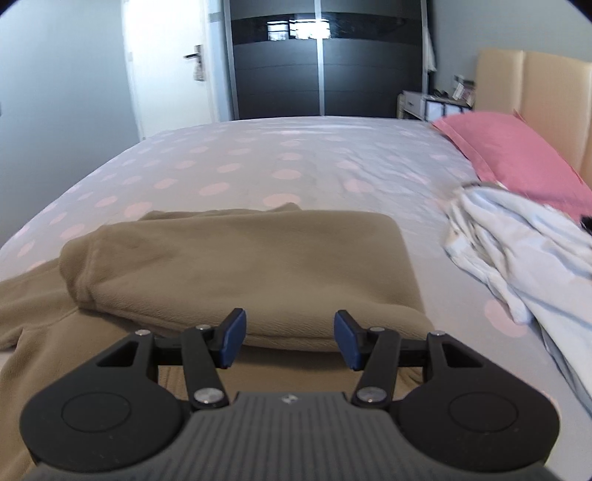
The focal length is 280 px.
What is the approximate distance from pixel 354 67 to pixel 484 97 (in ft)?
3.904

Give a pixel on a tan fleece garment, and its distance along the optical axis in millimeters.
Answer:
(241, 266), 288 millimeters

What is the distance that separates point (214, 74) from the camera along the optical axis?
6.548 ft

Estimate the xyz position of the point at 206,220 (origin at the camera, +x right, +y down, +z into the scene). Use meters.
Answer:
(-0.108, -0.037, 0.333)

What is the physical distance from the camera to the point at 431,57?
1727 millimetres

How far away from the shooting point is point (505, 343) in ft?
0.811

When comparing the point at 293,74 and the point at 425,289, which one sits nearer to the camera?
the point at 425,289

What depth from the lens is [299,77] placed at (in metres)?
2.035

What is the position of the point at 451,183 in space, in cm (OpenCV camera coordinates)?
(39.9, -17.0, 61.6)

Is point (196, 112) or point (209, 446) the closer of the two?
point (209, 446)

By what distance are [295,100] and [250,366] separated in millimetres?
2368

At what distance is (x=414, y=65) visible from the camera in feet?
5.957

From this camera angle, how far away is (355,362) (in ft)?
0.296

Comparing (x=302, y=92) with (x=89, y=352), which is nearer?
(x=89, y=352)

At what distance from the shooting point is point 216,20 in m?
1.699

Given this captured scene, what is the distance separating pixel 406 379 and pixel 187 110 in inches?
105.51

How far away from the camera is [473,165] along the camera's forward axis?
2.424ft

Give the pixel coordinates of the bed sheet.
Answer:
(296, 159)

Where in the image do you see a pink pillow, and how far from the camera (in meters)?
[510,152], 0.603 meters

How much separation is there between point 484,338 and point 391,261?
150 millimetres
